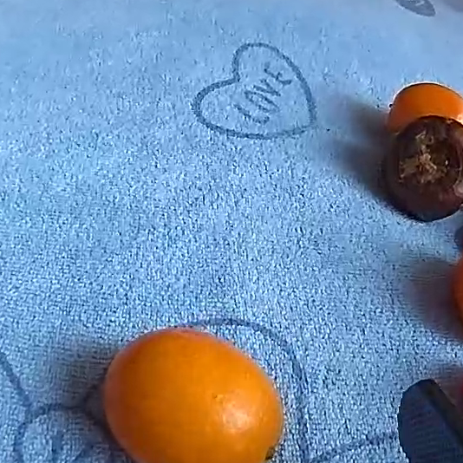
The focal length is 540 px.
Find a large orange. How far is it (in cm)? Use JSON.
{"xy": [190, 404], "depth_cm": 11.2}
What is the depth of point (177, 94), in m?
0.240
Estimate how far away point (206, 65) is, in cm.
26.0
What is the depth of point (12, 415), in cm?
13.3
